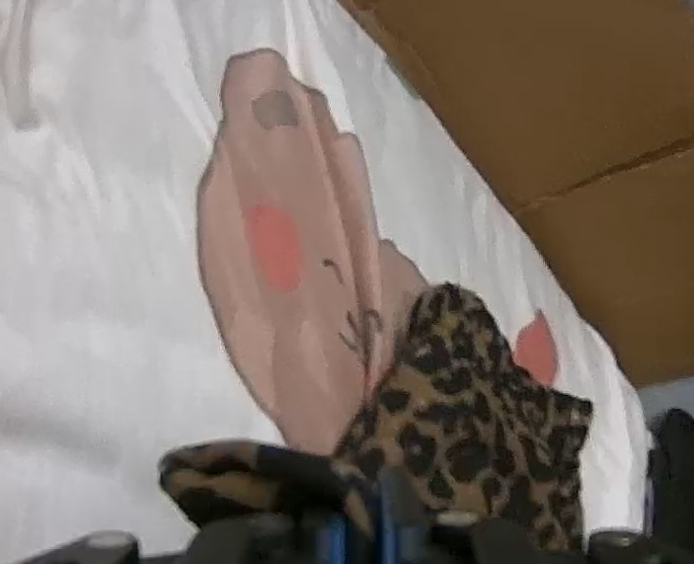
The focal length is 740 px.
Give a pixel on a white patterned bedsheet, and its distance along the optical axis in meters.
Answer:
(45, 210), 0.235 meters

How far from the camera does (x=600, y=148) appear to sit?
51.3 centimetres

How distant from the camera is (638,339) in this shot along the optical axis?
1.992 feet

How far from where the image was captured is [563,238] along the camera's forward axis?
1.868ft

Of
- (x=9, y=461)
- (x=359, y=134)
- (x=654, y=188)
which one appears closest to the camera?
(x=9, y=461)

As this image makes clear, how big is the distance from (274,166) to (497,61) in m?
0.24

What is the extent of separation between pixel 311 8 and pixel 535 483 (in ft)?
0.97

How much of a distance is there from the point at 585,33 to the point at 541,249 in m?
0.19

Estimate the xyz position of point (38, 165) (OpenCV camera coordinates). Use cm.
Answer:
(-10.9, -4.2, 24.1)

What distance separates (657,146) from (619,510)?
10.69 inches

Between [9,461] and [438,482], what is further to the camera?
[438,482]

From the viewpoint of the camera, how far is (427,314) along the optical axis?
1.130ft

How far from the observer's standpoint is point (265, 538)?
0.11 metres

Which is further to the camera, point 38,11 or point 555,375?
point 555,375

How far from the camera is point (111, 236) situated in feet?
0.82

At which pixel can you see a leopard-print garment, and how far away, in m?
[475,418], 0.337 m

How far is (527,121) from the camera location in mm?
519

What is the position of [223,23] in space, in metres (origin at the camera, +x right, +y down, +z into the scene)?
(-0.062, -0.130, 0.349)

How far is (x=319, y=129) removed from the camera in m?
0.37
